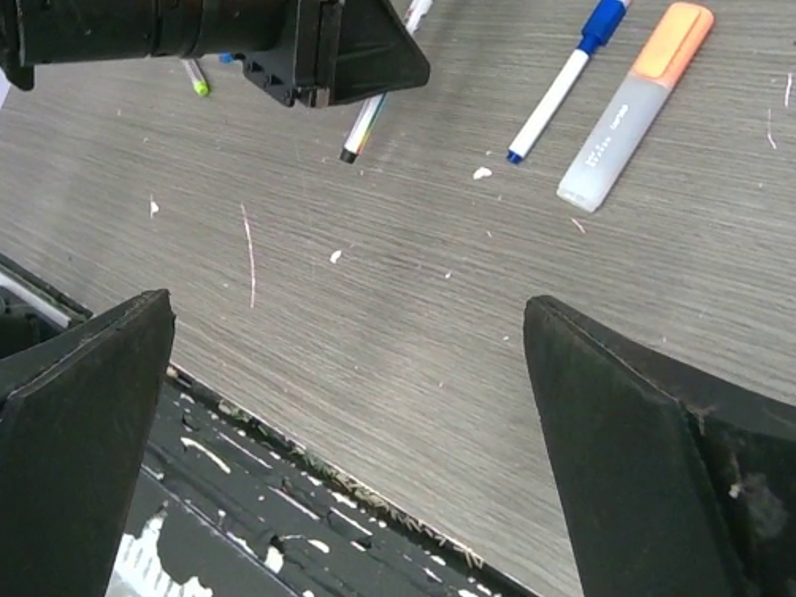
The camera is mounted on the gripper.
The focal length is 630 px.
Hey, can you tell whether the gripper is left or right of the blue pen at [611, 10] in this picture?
left

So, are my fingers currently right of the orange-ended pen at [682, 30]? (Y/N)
N

